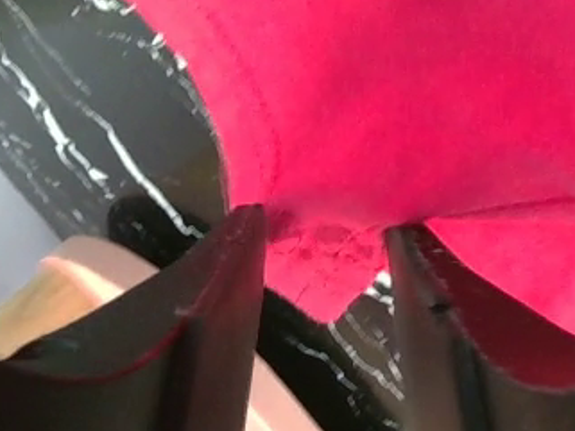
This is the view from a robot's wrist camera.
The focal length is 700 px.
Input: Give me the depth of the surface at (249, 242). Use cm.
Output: 12.9 centimeters.
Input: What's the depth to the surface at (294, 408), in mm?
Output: 268 millimeters.
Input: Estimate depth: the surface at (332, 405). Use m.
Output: 0.285 meters.
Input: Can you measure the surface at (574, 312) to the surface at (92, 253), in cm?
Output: 20.0 centimeters.
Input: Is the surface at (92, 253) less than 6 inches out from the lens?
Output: No.
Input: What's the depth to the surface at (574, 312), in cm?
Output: 14.4 centimeters.
